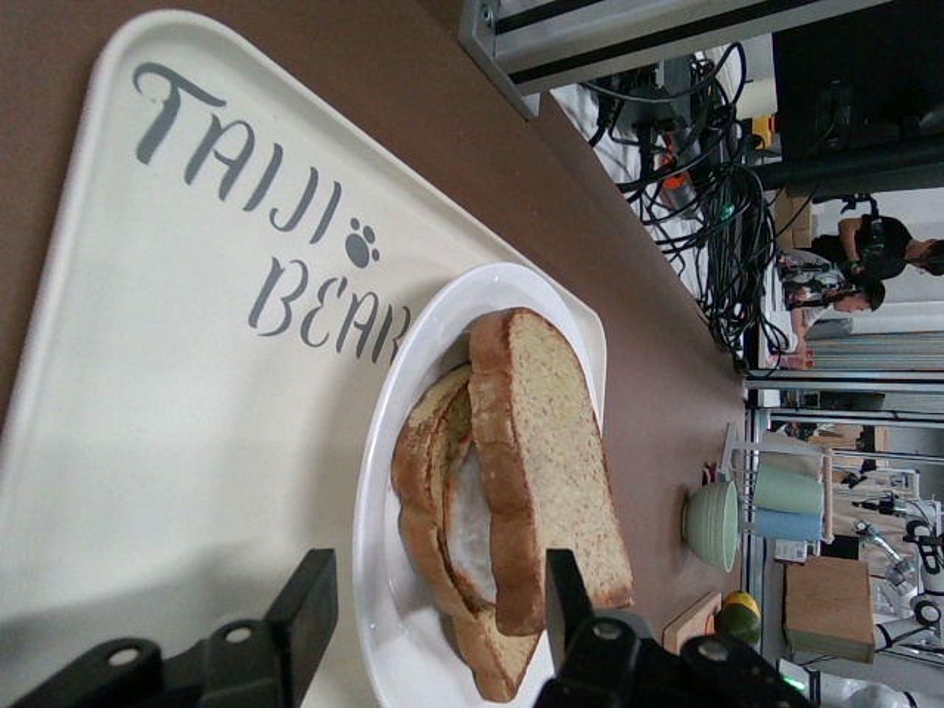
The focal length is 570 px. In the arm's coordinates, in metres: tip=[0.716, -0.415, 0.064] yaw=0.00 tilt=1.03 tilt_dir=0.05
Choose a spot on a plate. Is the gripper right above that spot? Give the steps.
Plate: pixel (415, 667)
Where the gripper would land: (362, 557)
Offset right in the image ~ 0.051 m
Offset up in the image ~ -0.068 m
Image right, in the arm's axes = (cos(yaw), sin(yaw)) = (cos(0.00), sin(0.00)) = (1.000, 0.000)
Image up, in the arm's axes = (-sin(yaw), cos(yaw)) = (0.000, 1.000)
Move = offset right * image right + offset up * image up = 0.051 * (1.000, 0.000) + (-0.068) * (0.000, 1.000) = (0.051, -0.068) m
Goal = tip + move = (0.716, -0.415) + (0.051, -0.068) = (0.767, -0.483) m
Length of the move = sqrt(0.051**2 + (-0.068)**2) = 0.085 m
Lined up (within 0.02 m)? 0.085 >= 0.02, so no
